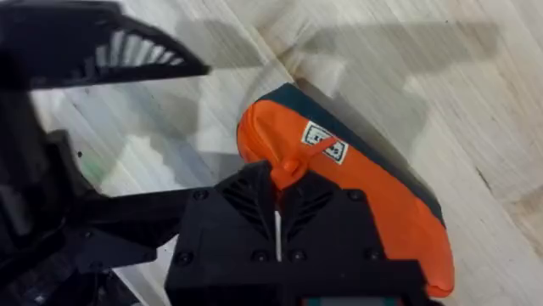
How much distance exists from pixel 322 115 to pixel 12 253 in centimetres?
21.4

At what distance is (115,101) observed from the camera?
1.165 feet

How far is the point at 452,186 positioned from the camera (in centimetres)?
30.4

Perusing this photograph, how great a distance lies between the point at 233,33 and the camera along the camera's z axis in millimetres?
307

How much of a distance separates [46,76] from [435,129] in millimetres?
300

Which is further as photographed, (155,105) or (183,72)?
(155,105)

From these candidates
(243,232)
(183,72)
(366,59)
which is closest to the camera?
(243,232)

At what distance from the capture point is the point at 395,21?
0.903 feet

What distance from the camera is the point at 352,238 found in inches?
5.06

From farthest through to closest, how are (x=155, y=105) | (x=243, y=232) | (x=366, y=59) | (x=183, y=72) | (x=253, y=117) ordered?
(x=155, y=105)
(x=366, y=59)
(x=253, y=117)
(x=183, y=72)
(x=243, y=232)

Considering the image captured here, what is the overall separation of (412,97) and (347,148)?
0.112 metres

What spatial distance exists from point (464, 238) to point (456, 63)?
0.176 metres

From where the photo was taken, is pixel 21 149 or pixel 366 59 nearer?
pixel 21 149

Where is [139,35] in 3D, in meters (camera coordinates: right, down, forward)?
(-0.072, -0.060, 0.166)

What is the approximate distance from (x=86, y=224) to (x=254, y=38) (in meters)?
0.214

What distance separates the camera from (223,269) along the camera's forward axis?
113mm

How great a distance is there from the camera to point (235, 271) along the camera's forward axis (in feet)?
0.365

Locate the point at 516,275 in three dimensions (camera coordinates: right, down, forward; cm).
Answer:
(24.6, 13.0, 31.6)

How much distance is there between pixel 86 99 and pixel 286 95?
0.263 meters

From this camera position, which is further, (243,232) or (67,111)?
(67,111)

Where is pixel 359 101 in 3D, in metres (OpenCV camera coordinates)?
(0.081, -0.045, 0.300)

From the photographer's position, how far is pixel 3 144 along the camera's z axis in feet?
0.492

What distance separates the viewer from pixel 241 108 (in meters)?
0.327
